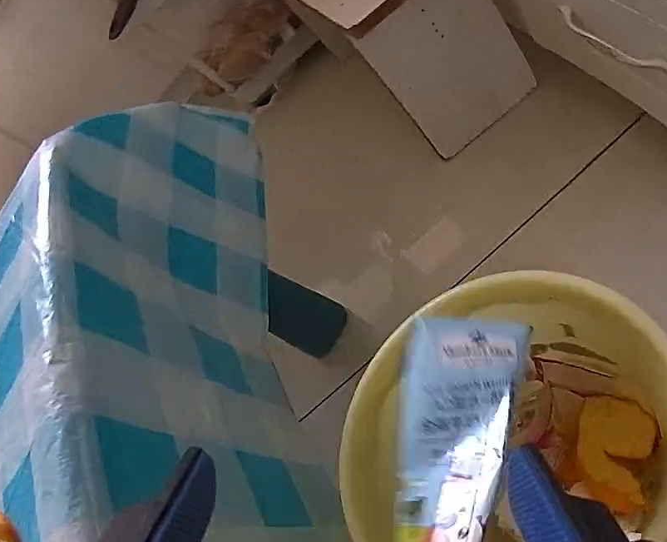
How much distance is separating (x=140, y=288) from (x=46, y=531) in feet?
0.63

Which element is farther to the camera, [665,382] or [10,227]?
[10,227]

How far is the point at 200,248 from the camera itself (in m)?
0.46

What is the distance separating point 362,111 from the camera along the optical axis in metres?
0.79

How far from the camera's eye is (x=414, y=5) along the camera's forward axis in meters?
0.49

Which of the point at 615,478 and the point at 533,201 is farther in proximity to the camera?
the point at 533,201

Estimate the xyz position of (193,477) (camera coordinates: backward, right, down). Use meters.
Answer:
(-0.095, -0.029, 0.041)

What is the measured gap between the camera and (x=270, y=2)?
821mm

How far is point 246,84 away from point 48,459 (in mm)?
797

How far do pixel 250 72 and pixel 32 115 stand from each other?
1.661 ft

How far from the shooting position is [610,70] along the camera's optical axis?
440mm

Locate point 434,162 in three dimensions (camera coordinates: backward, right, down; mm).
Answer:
(-671, 134, -147)

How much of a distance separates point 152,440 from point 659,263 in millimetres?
496

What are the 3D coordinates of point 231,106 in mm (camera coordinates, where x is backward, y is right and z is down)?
(-922, -193, -313)

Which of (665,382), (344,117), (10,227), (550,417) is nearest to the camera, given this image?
(665,382)

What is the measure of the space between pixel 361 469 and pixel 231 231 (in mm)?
283

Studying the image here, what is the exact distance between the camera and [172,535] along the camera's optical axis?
0.08m

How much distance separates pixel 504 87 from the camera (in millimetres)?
606

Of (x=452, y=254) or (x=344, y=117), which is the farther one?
(x=344, y=117)

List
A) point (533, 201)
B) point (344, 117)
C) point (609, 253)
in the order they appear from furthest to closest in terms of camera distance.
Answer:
point (344, 117) > point (533, 201) > point (609, 253)

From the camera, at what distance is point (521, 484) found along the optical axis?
0.316ft

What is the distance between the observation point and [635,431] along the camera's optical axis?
338 millimetres

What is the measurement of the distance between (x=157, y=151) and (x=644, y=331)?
0.43 m
